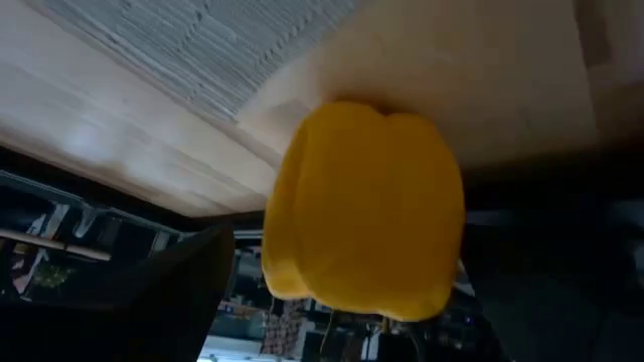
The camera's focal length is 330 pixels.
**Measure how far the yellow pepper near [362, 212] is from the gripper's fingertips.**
1.2 centimetres

